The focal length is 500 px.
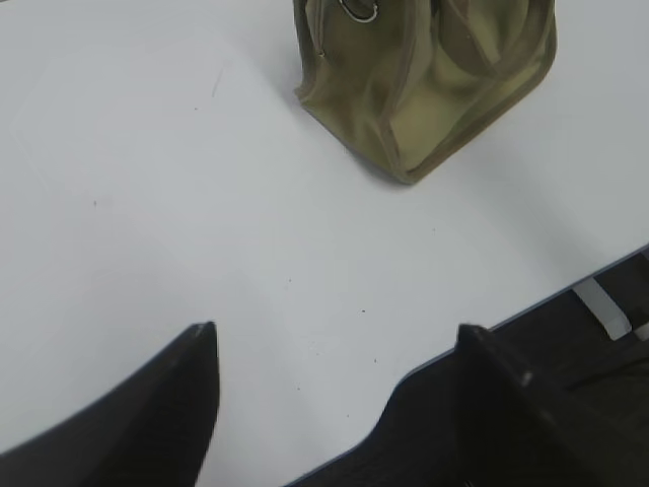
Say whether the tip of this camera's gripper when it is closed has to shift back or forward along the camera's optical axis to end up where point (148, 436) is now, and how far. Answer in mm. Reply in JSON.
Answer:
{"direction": "back", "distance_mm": 44}

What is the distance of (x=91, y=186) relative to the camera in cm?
43.6

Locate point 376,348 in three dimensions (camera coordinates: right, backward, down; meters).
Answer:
(0.037, -0.358, 0.087)

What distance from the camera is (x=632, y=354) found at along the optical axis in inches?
44.70

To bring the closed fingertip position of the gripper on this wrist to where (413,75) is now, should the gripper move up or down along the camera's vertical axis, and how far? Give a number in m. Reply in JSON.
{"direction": "up", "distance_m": 0.138}

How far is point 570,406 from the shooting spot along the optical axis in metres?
0.083

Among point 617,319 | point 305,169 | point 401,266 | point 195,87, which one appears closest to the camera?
point 401,266

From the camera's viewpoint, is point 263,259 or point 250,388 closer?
point 250,388

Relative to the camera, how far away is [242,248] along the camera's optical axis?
402 millimetres

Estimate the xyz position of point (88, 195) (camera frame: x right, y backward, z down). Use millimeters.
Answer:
(-202, -431, -27)

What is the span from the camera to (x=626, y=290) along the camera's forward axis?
115.8 cm

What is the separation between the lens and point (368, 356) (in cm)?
35.5

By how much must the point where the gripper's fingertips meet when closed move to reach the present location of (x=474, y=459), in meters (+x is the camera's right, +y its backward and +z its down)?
(0.028, 0.018, 0.015)

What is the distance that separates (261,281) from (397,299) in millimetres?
105

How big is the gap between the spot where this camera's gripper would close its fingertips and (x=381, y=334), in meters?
0.251

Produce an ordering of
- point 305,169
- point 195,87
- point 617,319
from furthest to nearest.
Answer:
1. point 617,319
2. point 195,87
3. point 305,169

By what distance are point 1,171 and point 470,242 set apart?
1.342 feet

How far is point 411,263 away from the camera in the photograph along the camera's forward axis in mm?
394

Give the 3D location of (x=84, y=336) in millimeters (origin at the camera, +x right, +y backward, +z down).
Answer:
(-174, -364, 79)

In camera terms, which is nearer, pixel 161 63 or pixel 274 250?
pixel 274 250

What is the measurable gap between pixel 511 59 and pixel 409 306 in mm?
214

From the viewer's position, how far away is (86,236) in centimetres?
40.8

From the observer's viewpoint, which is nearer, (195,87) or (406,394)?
(406,394)

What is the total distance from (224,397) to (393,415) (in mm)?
115

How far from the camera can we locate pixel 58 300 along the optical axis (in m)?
0.378

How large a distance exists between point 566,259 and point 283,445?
0.837ft

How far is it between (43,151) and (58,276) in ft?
0.445
